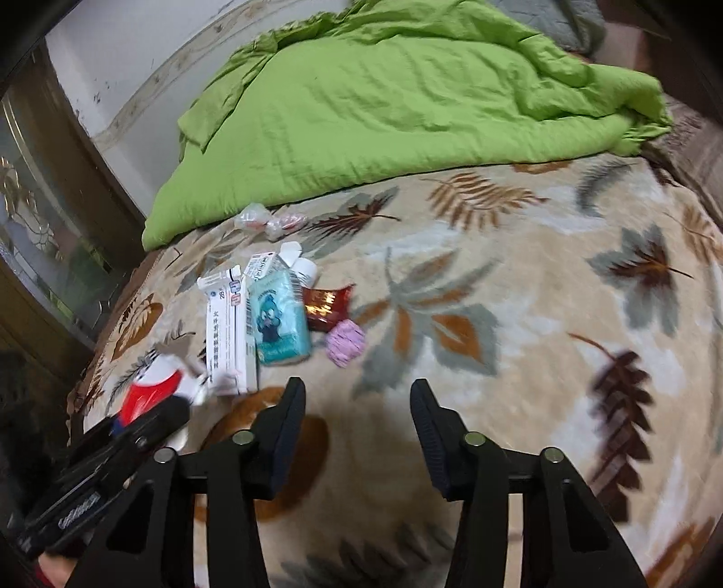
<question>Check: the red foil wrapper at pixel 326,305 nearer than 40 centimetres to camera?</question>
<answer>yes</answer>
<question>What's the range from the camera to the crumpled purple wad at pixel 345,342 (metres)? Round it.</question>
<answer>0.21 metres</answer>
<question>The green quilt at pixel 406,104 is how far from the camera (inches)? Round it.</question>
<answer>15 inches</answer>
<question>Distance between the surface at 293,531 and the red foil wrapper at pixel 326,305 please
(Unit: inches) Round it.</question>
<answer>7 inches</answer>
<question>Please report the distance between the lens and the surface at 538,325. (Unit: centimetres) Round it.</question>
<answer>17 centimetres</answer>
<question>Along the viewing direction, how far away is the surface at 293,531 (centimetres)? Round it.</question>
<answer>14 centimetres</answer>
